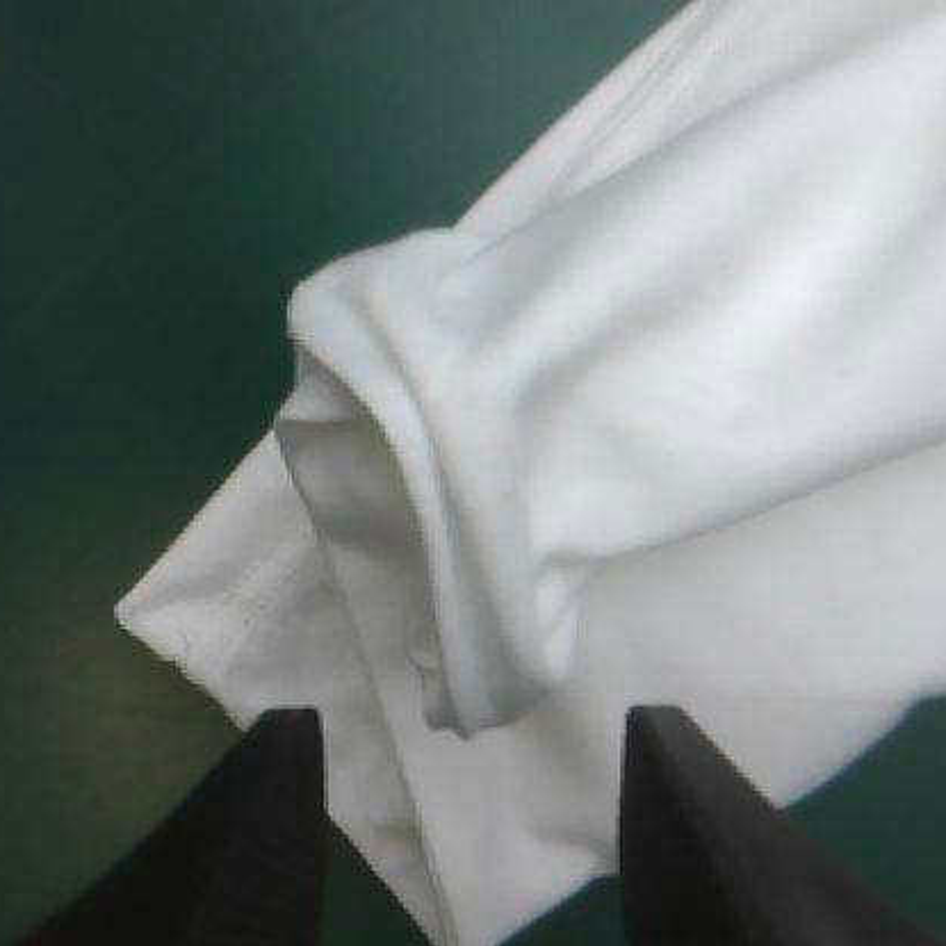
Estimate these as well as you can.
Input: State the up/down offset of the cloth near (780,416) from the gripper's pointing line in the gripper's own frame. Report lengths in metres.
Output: It's 0.019 m up.
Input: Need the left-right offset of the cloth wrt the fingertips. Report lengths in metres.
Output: About 0.049 m right.
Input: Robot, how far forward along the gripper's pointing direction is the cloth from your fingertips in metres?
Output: 0.073 m forward.
